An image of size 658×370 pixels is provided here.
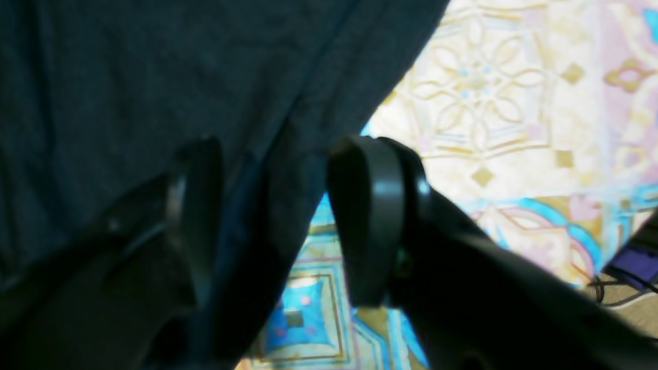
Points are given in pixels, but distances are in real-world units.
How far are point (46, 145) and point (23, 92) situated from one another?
2.4 cm

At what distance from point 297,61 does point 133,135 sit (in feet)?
0.245

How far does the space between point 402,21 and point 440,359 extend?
128mm

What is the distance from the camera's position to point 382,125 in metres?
0.169

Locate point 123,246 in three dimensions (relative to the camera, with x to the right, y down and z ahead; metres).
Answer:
(-0.039, 0.012, 0.073)

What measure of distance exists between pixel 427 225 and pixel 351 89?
96 mm

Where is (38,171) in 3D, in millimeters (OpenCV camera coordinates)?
(-124, -6, 161)

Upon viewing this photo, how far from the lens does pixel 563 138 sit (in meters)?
0.171

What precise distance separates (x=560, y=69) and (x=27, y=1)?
0.218 metres

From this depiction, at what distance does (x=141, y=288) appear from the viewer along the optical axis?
0.079 m

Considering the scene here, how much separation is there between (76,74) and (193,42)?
0.051 m

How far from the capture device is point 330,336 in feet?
0.570

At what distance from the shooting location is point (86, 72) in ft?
0.519

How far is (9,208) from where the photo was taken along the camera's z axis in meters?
0.162

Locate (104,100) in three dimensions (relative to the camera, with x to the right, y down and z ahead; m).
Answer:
(-0.093, -0.035, 0.160)

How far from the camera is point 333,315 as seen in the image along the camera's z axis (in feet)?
0.568

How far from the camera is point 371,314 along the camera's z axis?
0.173m

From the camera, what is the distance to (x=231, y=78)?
6.33 inches
